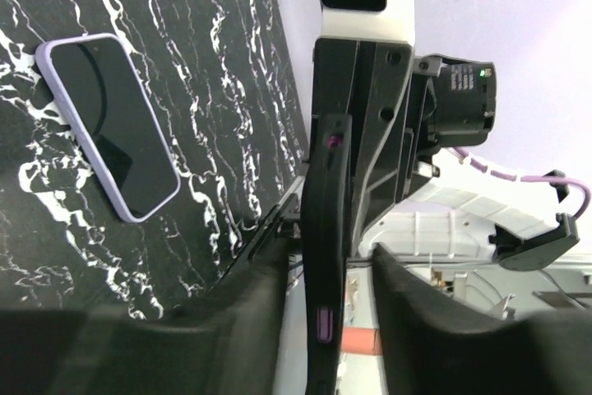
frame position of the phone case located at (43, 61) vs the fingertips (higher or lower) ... higher
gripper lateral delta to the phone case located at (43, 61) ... 19.9 cm to the left
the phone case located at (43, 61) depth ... 24.3 cm
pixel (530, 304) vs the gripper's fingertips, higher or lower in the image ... lower
